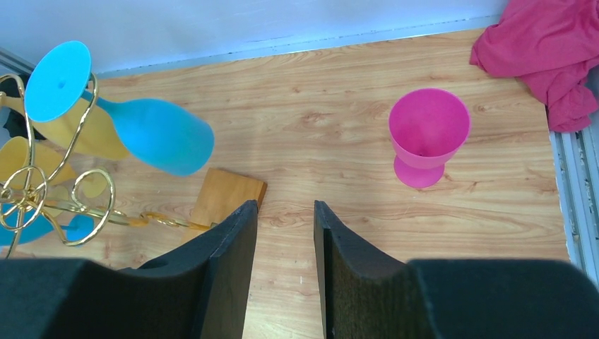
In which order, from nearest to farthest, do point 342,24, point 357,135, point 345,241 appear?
point 345,241, point 357,135, point 342,24

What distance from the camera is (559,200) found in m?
0.409

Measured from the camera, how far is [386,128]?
51.2 centimetres

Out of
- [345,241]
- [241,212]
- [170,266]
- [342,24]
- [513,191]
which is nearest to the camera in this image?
[170,266]

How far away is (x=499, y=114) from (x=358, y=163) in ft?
0.743

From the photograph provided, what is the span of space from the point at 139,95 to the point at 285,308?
1.914ft

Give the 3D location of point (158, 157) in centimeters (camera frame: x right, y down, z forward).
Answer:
(-15.1, -1.1, 33.1)

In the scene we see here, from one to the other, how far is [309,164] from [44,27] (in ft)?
2.166

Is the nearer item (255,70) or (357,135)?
(357,135)

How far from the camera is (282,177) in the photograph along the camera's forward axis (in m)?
0.543

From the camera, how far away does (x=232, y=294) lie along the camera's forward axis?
0.309 feet

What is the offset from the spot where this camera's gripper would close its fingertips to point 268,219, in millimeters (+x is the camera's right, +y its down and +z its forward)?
(-42, 71, 378)

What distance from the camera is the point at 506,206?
42.5 centimetres

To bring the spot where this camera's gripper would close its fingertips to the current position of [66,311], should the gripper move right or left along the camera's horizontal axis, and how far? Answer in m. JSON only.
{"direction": "left", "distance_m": 0.018}

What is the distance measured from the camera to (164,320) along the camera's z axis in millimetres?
53

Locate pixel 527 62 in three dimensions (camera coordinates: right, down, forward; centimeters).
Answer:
(33.1, -15.1, 43.2)

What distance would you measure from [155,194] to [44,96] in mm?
395

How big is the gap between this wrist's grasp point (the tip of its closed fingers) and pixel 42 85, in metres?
0.251

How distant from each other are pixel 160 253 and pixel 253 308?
21.7cm

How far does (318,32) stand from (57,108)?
19.20 inches

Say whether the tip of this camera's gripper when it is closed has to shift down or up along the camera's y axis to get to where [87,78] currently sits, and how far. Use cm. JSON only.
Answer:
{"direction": "up", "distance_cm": 9.0}

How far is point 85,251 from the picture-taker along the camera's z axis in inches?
24.86

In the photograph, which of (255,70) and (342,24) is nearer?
(342,24)

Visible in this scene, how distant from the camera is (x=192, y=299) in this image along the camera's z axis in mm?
59

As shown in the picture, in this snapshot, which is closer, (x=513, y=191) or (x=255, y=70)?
(x=513, y=191)

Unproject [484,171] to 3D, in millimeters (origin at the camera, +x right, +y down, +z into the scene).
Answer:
(278, 6, 447)

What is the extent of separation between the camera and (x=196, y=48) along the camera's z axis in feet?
2.246
